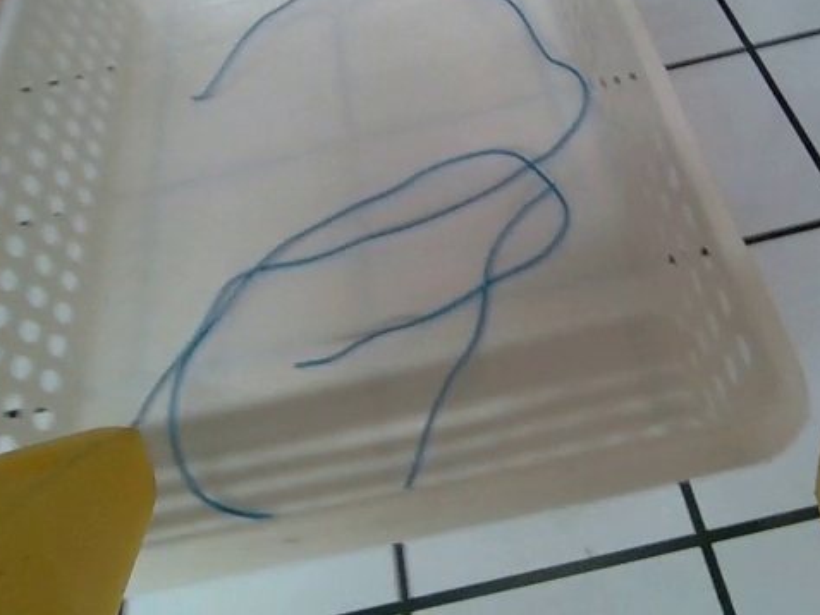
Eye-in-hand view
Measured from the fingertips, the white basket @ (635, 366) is 17 centimetres away.
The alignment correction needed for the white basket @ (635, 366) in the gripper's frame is 6 centimetres right and 9 centimetres down.
